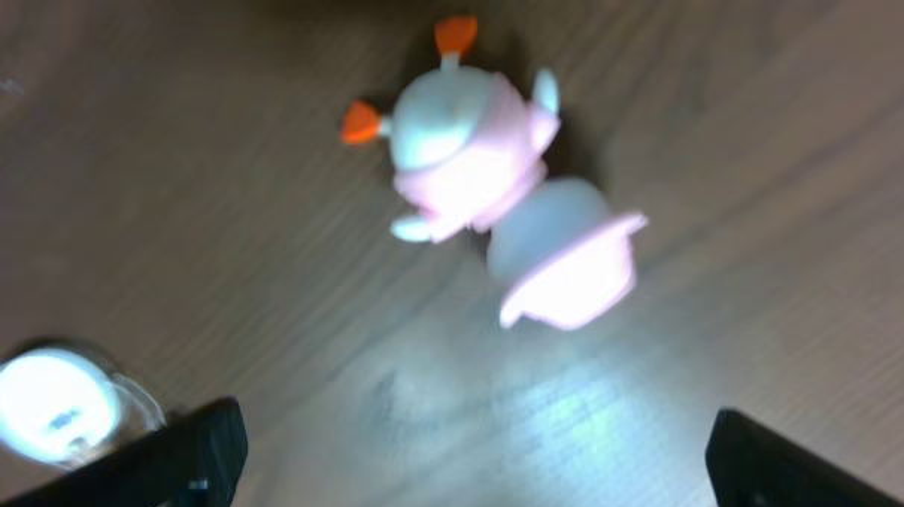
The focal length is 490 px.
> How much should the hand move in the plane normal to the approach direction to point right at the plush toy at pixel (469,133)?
Left 2 mm and up 45 mm
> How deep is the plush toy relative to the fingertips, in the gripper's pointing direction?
Approximately 87 mm
